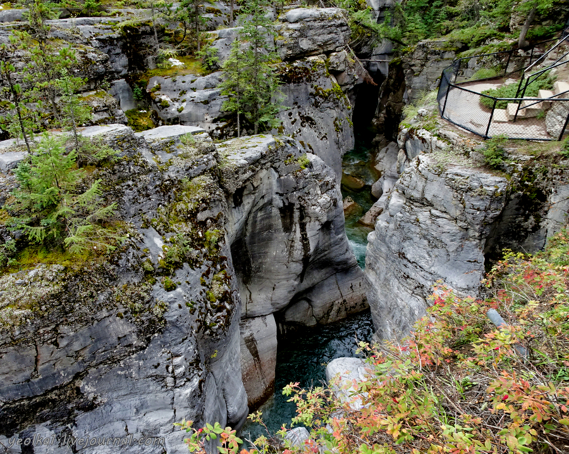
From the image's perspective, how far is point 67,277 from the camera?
19.1 ft

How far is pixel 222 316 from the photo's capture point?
8.22 m

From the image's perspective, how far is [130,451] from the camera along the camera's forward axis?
6500 mm

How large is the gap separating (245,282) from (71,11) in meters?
15.8

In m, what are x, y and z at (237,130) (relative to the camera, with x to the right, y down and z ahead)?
(-2.25, -4.59, 15.26)

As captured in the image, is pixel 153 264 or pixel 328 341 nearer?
pixel 153 264

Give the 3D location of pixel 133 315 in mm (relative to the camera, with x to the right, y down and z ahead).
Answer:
(-3060, 1776, 6449)

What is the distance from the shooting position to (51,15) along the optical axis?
8.76m

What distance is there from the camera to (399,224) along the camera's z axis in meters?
10.6

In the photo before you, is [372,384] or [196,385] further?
[196,385]

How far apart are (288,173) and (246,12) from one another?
7.99 m

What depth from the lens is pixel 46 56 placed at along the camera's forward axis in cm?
758

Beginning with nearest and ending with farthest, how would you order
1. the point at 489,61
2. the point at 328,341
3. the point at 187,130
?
the point at 187,130, the point at 328,341, the point at 489,61

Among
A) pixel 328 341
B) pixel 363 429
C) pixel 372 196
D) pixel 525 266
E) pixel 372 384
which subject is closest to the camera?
pixel 363 429

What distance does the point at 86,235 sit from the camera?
6.38 m

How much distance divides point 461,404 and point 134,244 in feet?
21.2

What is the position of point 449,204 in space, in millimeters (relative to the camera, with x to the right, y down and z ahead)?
(4751, -654, 9172)

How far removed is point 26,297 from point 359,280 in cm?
1309

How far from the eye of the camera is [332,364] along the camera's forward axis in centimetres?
1102

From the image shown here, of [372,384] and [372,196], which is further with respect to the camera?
[372,196]

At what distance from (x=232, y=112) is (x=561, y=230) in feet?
42.7

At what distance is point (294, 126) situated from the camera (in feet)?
59.8

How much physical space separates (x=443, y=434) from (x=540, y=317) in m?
2.38
